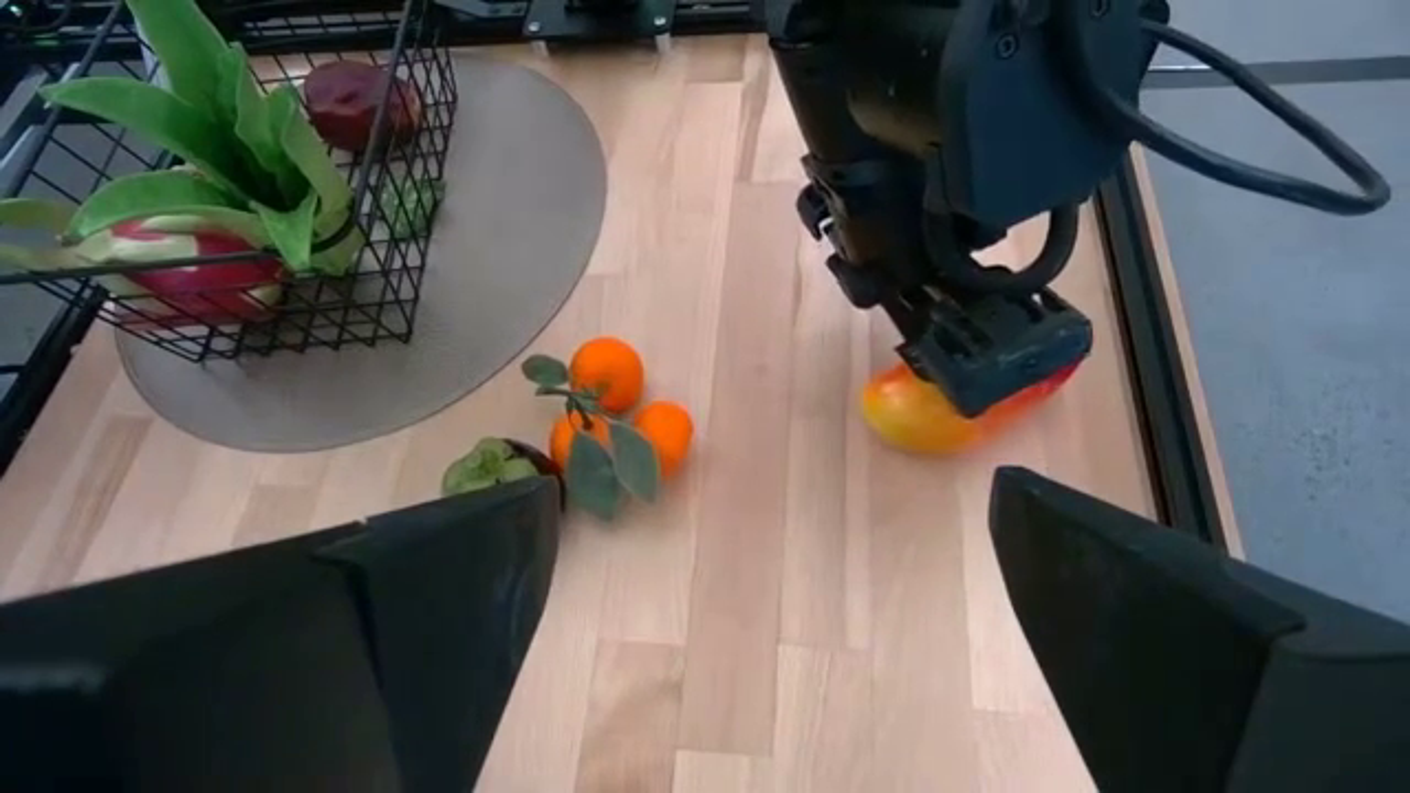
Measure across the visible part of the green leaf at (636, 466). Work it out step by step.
Actual span ≈ 3.7 cm
Opposite edges: (630, 427), (642, 498)
Span in pixels = √((642 - 630)² + (498 - 427)²) = 72 px
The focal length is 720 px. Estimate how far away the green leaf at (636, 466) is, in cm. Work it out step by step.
Distance from the camera = focal length · actual span / span in pixels = 720 · 3.7 / 72 = 37.0 cm
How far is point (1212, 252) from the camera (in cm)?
131.0
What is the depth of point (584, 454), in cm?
38.3
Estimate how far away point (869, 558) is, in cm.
37.2
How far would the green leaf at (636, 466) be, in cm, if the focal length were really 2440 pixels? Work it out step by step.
Distance from the camera = focal length · actual span / span in pixels = 2440 · 3.7 / 72 = 125.4 cm
